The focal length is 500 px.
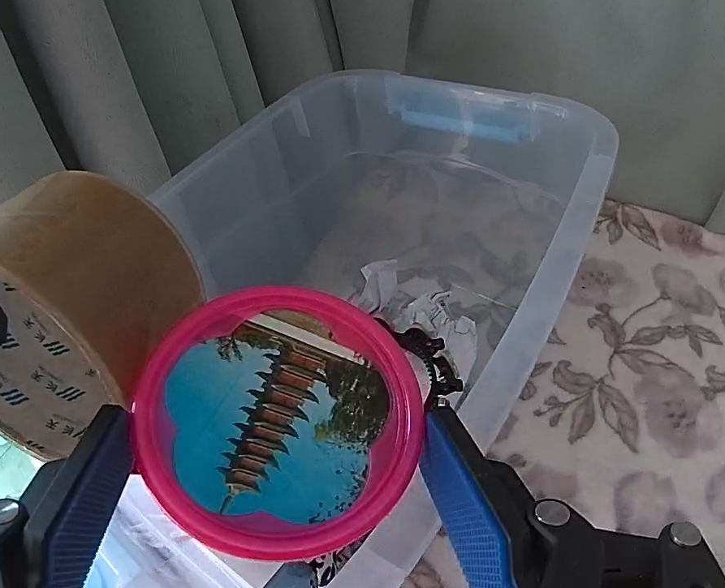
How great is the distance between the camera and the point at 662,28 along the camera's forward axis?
27.8 cm

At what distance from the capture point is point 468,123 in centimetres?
29.6

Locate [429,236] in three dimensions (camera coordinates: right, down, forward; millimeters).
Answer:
(52, -44, 385)

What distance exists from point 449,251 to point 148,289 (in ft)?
0.939

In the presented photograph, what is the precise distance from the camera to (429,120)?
31.2 centimetres

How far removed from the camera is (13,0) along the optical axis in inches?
6.81

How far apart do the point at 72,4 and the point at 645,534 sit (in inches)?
16.98

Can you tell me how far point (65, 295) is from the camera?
109 millimetres

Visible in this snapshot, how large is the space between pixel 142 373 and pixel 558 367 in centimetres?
28.9

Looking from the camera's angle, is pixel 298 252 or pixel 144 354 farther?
pixel 298 252

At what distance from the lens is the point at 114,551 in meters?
0.119

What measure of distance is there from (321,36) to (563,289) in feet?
1.149

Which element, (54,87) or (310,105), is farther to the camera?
(310,105)

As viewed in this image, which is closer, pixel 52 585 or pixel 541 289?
pixel 52 585

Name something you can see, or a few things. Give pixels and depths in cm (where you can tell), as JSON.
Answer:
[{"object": "clear container", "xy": [578, 226]}, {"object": "pink-rimmed round mirror", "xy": [278, 422]}, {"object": "floral cloth", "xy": [683, 405], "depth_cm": 28.9}]

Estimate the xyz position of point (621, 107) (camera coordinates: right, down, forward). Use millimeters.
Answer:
(217, -145, 347)

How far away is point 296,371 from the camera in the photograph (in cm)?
12.3

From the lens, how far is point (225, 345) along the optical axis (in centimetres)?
12.4
